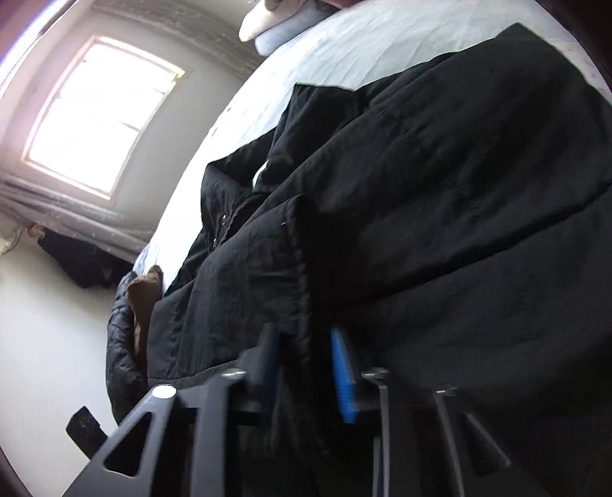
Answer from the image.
Please determine how far apart pixel (196, 220) and pixel (489, 182) are. (in mm) Answer in JSON.
=> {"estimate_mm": 515}
So how far away from us is pixel (331, 257) in this picture (mm)? Answer in JSON.
=> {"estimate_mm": 126}
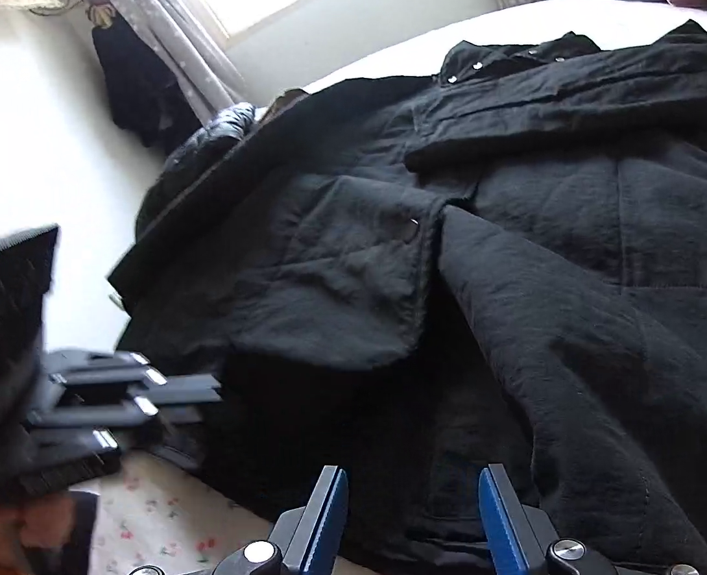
Please determine how far apart pixel (227, 127) and pixel (133, 547) are. (in mm) Answer in JSON.
=> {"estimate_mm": 667}
So how far away from us is pixel (133, 547) in this picture (mm)? Answer in JSON.
=> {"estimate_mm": 185}
